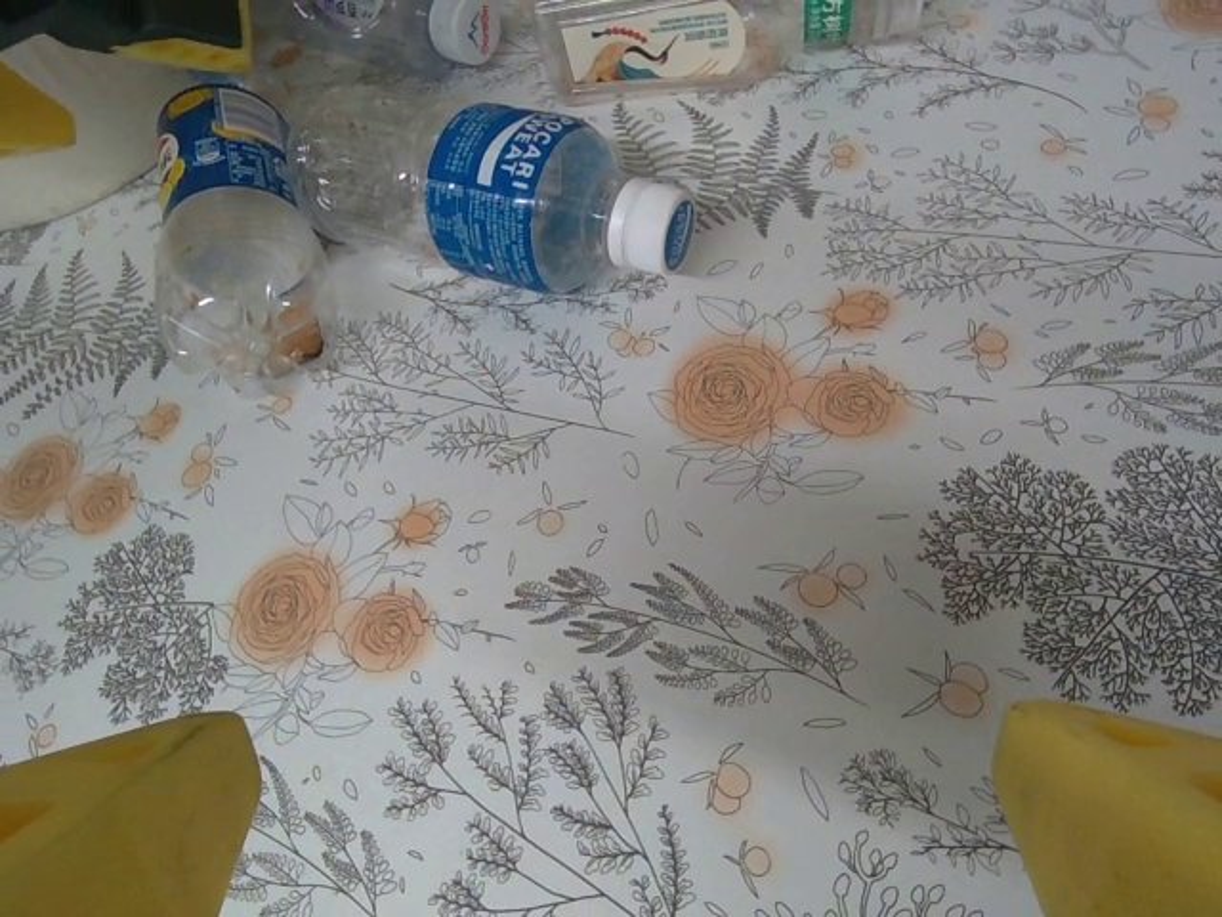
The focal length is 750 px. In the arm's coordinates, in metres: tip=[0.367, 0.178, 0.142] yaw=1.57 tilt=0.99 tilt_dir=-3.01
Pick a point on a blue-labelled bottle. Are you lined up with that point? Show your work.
Blue-labelled bottle: pixel (520, 195)
Going straight down, the gripper lands at: (717, 828)
Gap right in the picture ≈ -0.044 m
Gap up in the picture ≈ 0.187 m
Picture right, in the arm's axes = (cos(yaw), sin(yaw)) = (cos(1.57), sin(1.57)) = (0.001, 1.000)
Picture up, in the arm's axes = (-sin(yaw), cos(yaw)) = (-1.000, 0.001)
Move = gap right × picture right + gap up × picture up = -0.044 × (0.001, 1.000) + 0.187 × (-1.000, 0.001) = (-0.187, -0.044) m
New position = tip + move = (0.367, 0.178) + (-0.187, -0.044) = (0.180, 0.134) m
Length of the move = √((-0.187)² + (-0.044)²) = 0.192 m
Lined up (within 0.02 m)? 0.192 ≥ 0.02, so no
